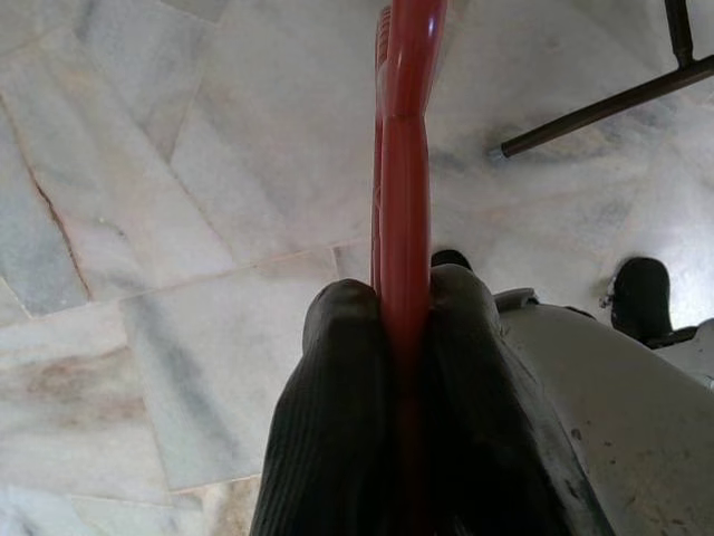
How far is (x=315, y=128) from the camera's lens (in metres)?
0.64

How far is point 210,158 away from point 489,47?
1.374 ft

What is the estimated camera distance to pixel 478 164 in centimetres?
61.5

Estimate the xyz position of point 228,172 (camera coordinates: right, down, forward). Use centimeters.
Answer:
(-19.7, -13.9, 65.3)

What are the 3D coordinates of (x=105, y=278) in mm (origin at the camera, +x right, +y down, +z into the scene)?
(-397, 16, 688)

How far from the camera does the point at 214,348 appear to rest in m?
0.68

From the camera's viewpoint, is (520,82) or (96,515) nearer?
(520,82)

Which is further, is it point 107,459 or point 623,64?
point 107,459

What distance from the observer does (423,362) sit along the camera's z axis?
70 millimetres

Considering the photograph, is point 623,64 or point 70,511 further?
point 70,511

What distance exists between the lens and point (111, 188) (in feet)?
2.22

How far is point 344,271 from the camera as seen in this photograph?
0.65 m

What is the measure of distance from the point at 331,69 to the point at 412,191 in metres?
0.61

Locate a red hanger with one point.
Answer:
(404,134)

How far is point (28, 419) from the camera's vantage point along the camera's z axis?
2.366 ft

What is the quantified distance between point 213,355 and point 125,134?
356 millimetres

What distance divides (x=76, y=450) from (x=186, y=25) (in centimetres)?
67.9

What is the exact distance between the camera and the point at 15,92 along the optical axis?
2.242 feet
